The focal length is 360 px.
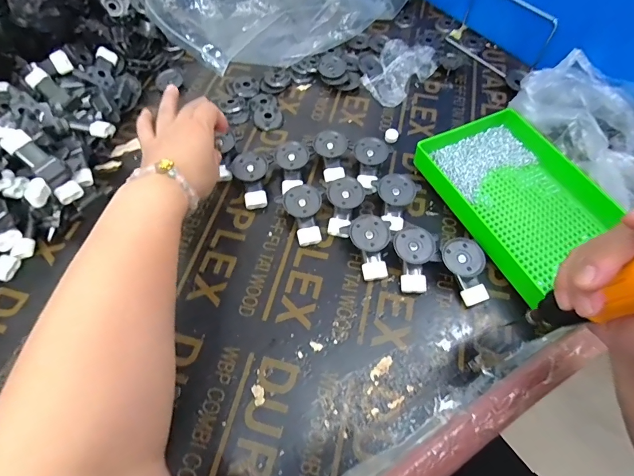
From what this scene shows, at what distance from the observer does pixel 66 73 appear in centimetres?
49.1

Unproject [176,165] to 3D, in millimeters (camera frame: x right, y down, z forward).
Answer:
(-125, -65, 322)

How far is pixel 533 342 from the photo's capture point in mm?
356

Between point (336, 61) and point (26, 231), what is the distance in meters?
0.469

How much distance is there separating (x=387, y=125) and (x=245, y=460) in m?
0.433

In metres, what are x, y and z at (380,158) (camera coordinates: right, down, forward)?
(0.078, -0.097, 0.442)

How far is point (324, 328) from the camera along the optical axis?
36.5cm

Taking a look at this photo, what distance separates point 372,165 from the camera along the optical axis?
17.56 inches

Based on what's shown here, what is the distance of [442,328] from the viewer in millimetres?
365

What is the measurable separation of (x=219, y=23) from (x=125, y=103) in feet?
0.768

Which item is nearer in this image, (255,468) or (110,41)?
(255,468)

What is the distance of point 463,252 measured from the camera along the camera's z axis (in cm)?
37.8

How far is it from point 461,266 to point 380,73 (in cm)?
34.6

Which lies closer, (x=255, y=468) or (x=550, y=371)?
(x=255, y=468)

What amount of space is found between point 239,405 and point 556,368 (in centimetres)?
29.6

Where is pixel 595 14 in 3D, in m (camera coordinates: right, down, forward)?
(0.358, -0.287, 0.464)

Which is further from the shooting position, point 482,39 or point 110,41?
point 482,39

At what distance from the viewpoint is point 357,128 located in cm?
50.9

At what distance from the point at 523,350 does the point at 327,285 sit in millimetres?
203

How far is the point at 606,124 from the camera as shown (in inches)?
18.81

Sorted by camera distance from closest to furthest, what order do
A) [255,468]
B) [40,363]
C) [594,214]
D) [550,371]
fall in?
[40,363] → [255,468] → [550,371] → [594,214]

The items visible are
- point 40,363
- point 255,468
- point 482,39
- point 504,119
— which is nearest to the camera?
point 40,363

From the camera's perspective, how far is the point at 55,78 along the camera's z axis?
483mm
